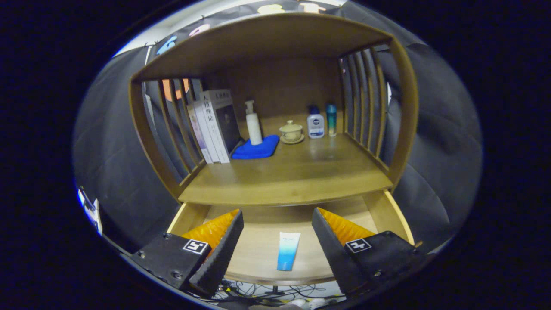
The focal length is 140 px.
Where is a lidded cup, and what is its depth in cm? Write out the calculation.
Position in the image: (291, 131)
Edges: (281, 133), (302, 130)
Apparent size = sqrt((302 - 281)^2 + (133 - 130)^2) = 21 px
Real size ≈ 7.4 cm
Depth = focal length * real size / apparent size = 140 * 7.4 / 21 = 49.3 cm
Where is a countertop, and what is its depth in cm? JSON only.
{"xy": [292, 172], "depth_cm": 33.8}
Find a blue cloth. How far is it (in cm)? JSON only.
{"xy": [257, 148], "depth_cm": 44.8}
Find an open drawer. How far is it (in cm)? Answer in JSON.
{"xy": [389, 211], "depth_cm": 19.8}
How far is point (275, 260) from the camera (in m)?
0.222
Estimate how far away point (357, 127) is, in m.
0.387
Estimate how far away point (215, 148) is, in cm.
41.3
